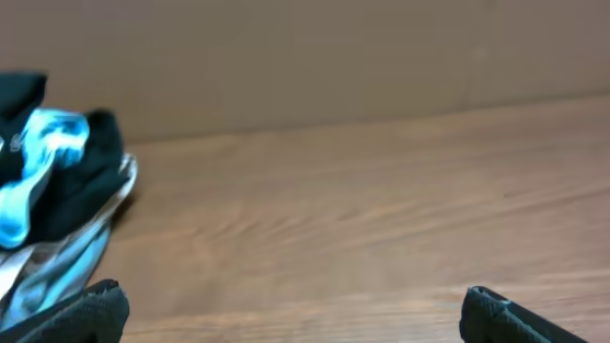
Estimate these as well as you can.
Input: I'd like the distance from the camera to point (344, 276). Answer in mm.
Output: roughly 323 mm
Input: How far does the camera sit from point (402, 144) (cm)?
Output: roughly 54.3 cm
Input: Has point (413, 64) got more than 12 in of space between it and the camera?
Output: yes
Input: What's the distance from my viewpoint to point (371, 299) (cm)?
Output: roughly 29.8 cm
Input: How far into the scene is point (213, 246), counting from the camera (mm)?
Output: roughly 370 mm
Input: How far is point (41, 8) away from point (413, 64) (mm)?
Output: roughly 554 mm
